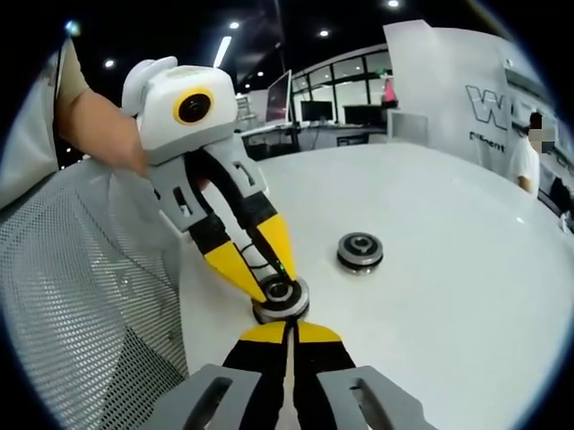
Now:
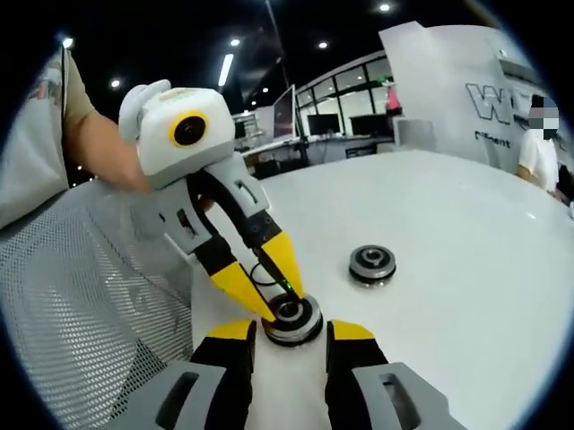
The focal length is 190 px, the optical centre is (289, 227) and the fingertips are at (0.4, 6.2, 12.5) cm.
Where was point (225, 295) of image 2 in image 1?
[218, 274]
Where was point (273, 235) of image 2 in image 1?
[269, 216]
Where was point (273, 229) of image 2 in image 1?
[270, 211]
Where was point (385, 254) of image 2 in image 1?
[373, 242]
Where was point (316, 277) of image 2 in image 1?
[306, 260]
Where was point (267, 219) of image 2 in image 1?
[264, 201]
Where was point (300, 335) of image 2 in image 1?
[288, 316]
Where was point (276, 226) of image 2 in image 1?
[272, 208]
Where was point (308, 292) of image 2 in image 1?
[299, 274]
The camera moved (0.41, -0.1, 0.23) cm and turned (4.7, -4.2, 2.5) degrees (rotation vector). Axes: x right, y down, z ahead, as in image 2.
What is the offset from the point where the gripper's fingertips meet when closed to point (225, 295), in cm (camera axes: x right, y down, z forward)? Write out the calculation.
In image 1: (218, 274)
Lens distortion: small
Without the rotation = (218, 274) rotated by (-4.7, 4.2, -2.5) degrees = (234, 292)
Disparity in x = 234 - 225 = 9 px, too small to triangulate
Depth ~ 17.0 cm
Right of the camera ~ -6.2 cm
Down from the camera ~ 6.6 cm
Offset = (right, down, depth) - fingertips = (-6.2, 6.6, 17.0) - (0.4, 6.2, 12.5) = (-6.6, 0.4, 4.5) cm
Would the fingertips close on that exact spot? no
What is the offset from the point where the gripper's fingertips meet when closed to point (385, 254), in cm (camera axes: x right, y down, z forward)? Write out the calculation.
In image 1: (373, 242)
Lens distortion: small
Without the rotation = (373, 242) rotated by (-4.7, 4.2, -2.5) degrees = (392, 254)
Disparity in x = 392 - 385 = 7 px, too small to triangulate
Depth ~ 15.0 cm
Right of the camera ~ 8.4 cm
Down from the camera ~ 2.4 cm
Offset = (right, down, depth) - fingertips = (8.4, 2.4, 15.0) - (0.4, 6.2, 12.5) = (8.0, -3.8, 2.5) cm
Would the fingertips close on that exact spot? no
